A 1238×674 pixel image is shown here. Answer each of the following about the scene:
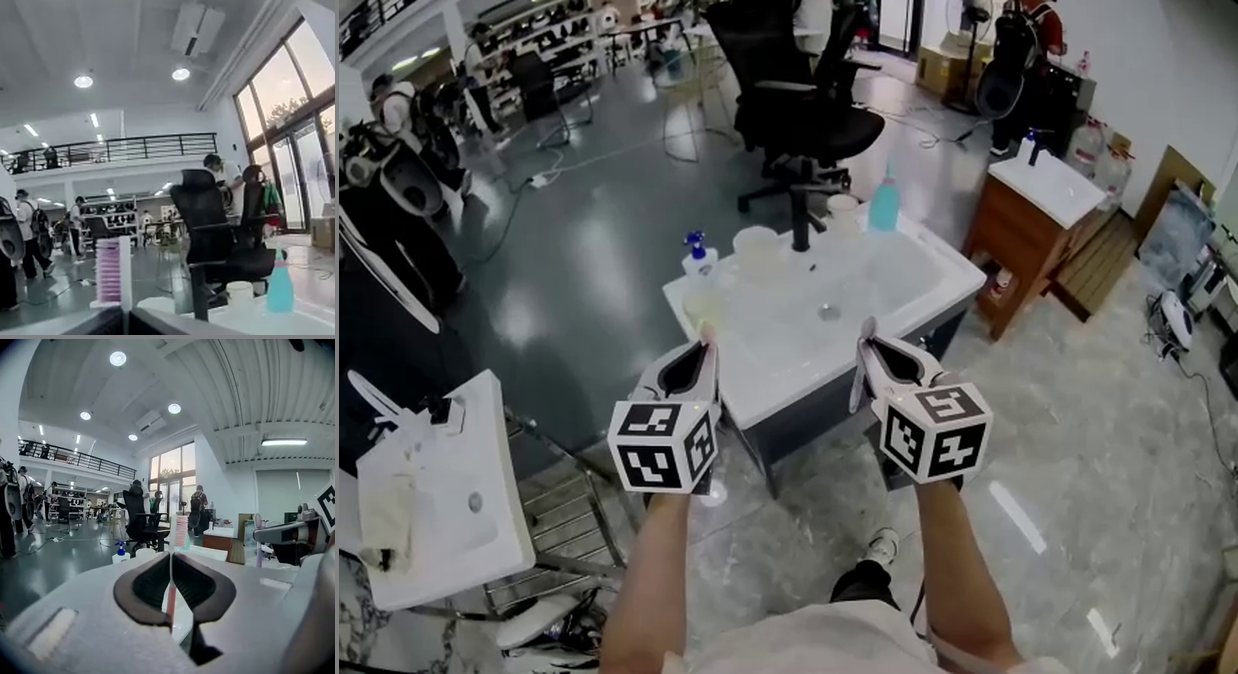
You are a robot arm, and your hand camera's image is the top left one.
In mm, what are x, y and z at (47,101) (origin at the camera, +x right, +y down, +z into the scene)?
(-3746, -2288, 5862)

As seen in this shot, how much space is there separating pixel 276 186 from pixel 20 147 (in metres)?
8.74

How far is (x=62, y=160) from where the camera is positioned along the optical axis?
238.99 inches

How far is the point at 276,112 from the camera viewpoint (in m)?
4.88

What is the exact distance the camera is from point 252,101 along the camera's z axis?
225.08 inches

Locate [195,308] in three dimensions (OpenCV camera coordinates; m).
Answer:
(0.093, 0.383, 0.480)

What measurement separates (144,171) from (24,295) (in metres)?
4.74

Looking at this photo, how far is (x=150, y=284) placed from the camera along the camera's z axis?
215.2cm

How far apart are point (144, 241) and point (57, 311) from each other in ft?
15.51

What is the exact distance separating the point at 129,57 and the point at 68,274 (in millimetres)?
5818

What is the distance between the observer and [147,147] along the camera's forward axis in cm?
668.4

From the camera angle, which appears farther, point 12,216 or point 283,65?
point 283,65

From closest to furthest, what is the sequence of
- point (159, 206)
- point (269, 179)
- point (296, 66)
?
point (296, 66) → point (269, 179) → point (159, 206)

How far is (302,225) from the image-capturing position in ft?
13.56

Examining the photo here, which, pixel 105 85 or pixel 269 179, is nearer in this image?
pixel 269 179

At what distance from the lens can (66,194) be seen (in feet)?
18.23

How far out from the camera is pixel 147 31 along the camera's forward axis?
16.468ft

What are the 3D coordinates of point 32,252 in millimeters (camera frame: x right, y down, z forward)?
(-2278, 1392, 2753)

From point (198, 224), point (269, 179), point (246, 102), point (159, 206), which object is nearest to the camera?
point (198, 224)

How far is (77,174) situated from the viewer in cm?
571.6

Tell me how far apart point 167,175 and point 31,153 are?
182.20 inches

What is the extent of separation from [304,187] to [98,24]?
6119mm
